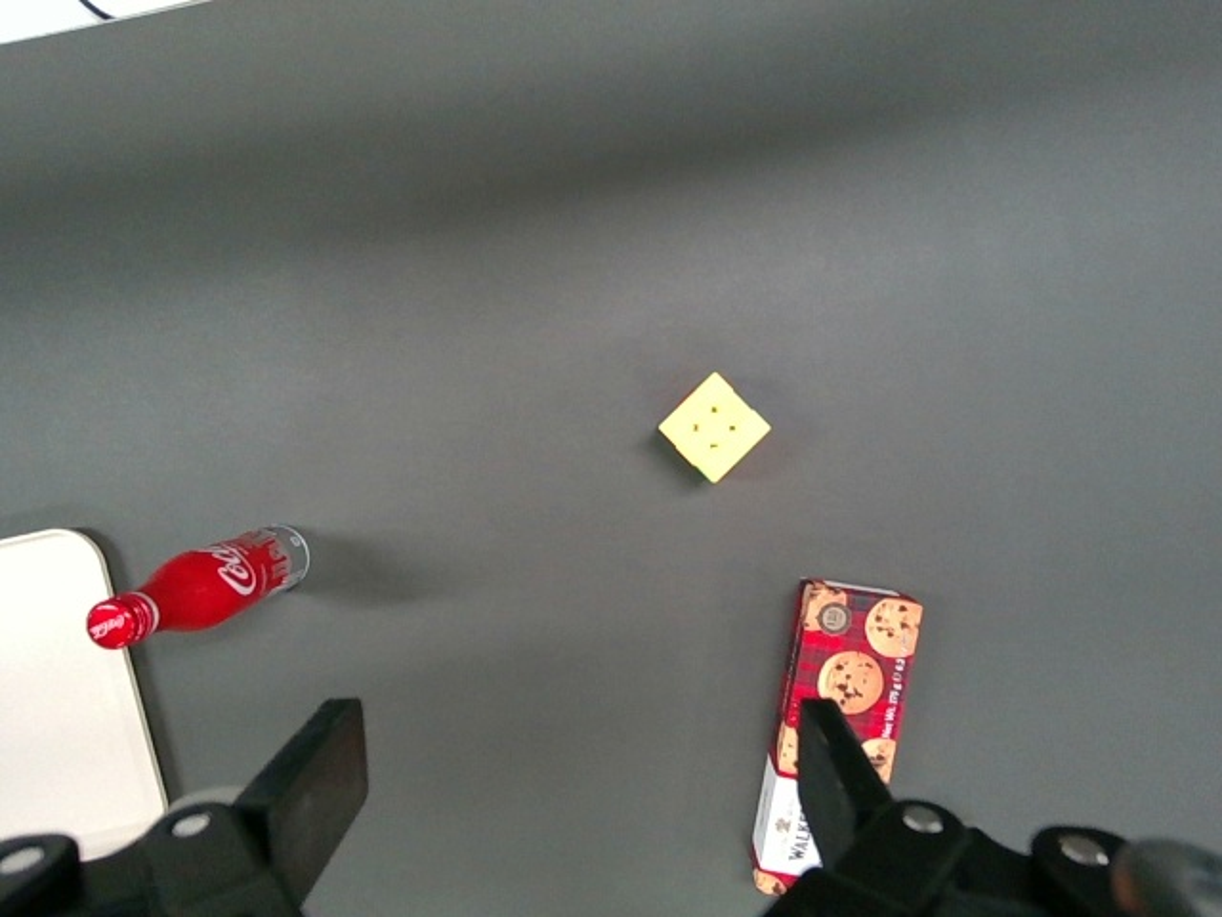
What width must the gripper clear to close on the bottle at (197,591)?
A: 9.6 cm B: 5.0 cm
B
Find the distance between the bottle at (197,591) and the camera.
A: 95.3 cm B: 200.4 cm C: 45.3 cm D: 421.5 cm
C
